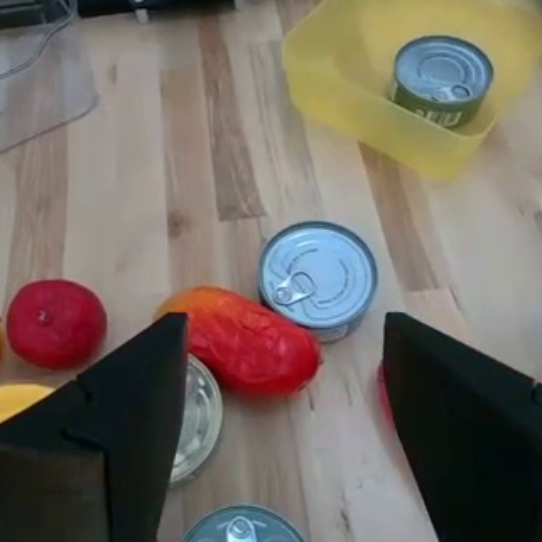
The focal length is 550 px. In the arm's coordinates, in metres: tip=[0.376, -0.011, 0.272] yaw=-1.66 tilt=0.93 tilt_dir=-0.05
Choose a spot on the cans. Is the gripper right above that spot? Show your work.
Cans: pixel (321, 279)
Going straight down, the gripper lands at: (278, 511)
Offset right in the image ≈ 0.037 m
Offset up in the image ≈ 0.149 m
Image right, in the arm's axes = (cos(yaw), sin(yaw)) = (cos(-1.66), sin(-1.66)) = (-0.089, -0.996)
Image up, in the arm's axes = (-sin(yaw), cos(yaw)) = (0.996, -0.089)
Move = offset right × image right + offset up × image up = 0.037 × (-0.089, -0.996) + 0.149 × (0.996, -0.089) = (0.145, -0.050) m
Goal = tip + move = (0.376, -0.011) + (0.145, -0.050) = (0.521, -0.061) m
Distance to move = √(0.145² + (-0.050)²) = 0.153 m
Lined up (within 0.02 m)? 0.153 ≥ 0.02, so no
